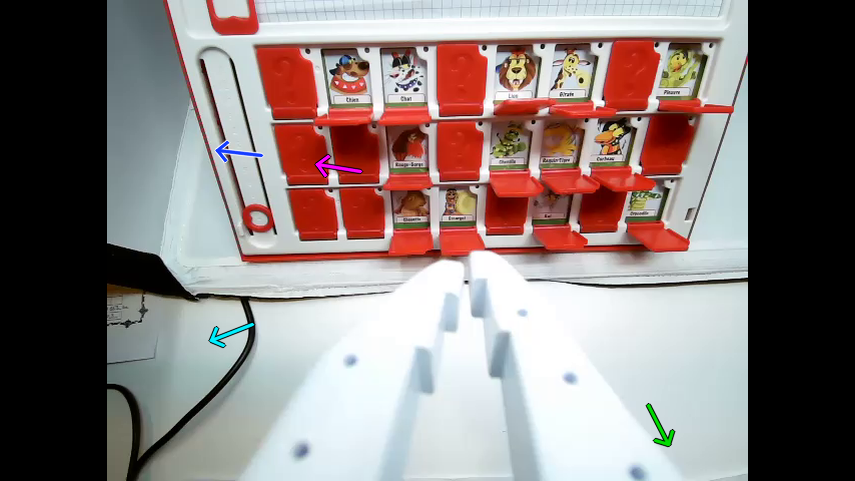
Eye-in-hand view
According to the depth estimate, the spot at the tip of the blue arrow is 210 millimeters from the camera.
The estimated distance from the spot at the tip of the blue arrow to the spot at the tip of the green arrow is 341 millimeters.
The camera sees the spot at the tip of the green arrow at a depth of 224 millimeters.
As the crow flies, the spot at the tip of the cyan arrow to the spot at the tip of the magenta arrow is 150 millimeters.
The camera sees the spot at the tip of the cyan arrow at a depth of 248 millimeters.
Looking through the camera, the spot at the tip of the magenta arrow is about 217 millimeters away.
